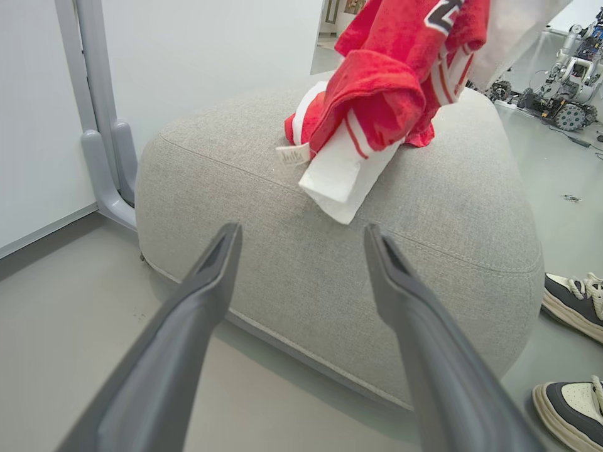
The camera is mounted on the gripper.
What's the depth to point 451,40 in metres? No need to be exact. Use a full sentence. From the viewpoint of this photo, point 451,40 is 0.22 metres away.
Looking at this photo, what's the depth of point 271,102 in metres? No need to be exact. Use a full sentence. The z-distance from the camera to point 271,102 is 0.49 metres.
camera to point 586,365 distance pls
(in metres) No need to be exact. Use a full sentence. The camera depth at point 586,365 is 0.64 metres.
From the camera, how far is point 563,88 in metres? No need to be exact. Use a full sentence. Measured from the camera, point 563,88 is 2.86 metres away.
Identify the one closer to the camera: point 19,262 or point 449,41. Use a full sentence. Comparing how far point 19,262 and point 449,41 are from the camera, the nearer is point 449,41.
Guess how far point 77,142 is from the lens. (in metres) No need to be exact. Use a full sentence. Measured from the camera, point 77,142 is 0.56 metres away.
